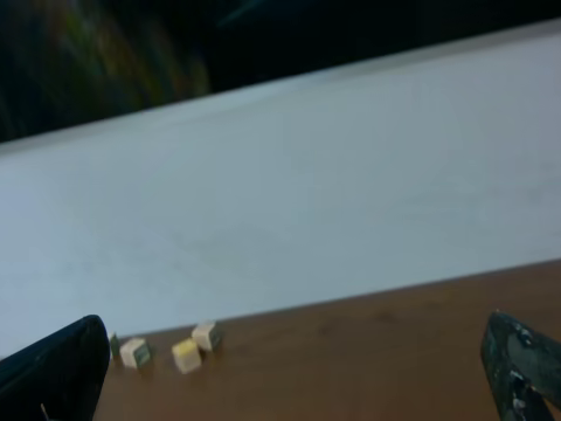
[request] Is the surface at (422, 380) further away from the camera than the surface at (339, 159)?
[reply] no
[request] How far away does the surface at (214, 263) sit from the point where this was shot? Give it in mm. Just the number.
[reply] 634
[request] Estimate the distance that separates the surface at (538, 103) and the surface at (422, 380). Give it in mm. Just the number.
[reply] 442
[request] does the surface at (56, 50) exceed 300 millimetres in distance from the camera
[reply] yes
